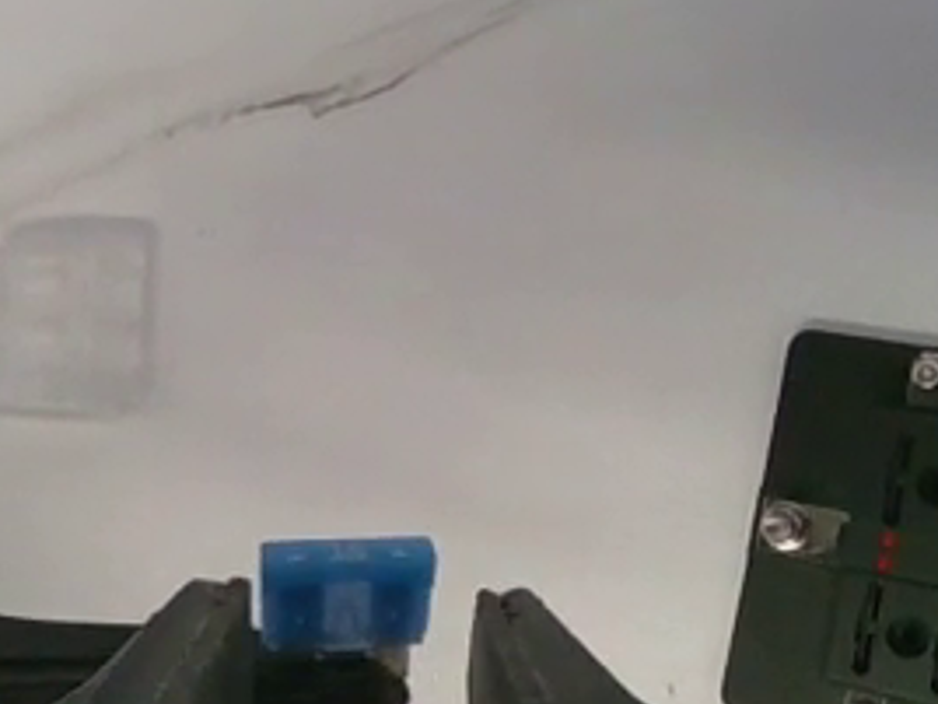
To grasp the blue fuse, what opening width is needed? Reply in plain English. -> Around 0.012 meters across.
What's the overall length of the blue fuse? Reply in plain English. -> I'd say 0.017 meters.
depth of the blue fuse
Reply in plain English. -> I'd estimate 0.144 meters.
